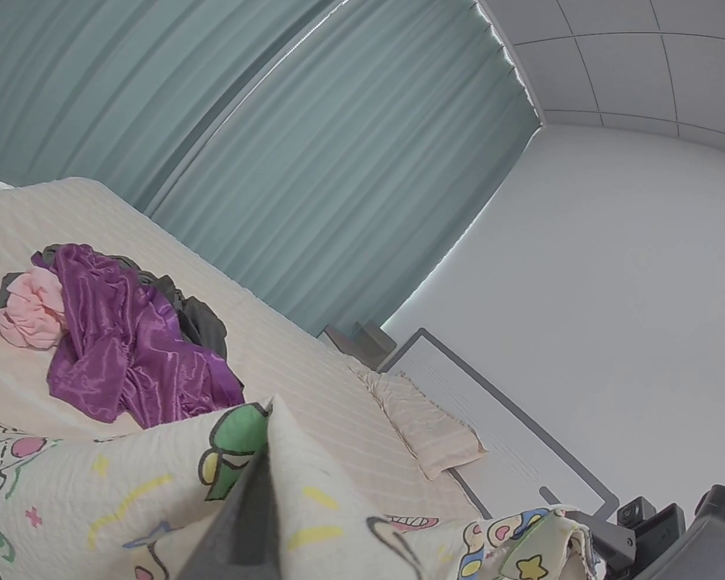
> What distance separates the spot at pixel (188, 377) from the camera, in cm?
Around 40.0 cm.
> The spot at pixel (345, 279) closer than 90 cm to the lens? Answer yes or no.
no
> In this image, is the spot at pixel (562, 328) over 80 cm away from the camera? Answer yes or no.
yes
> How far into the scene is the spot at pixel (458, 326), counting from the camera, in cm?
Around 190.8 cm.
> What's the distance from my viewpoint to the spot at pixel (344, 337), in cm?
Somewhere near 216.6 cm.
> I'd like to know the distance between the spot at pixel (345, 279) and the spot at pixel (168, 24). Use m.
About 1.767 m.
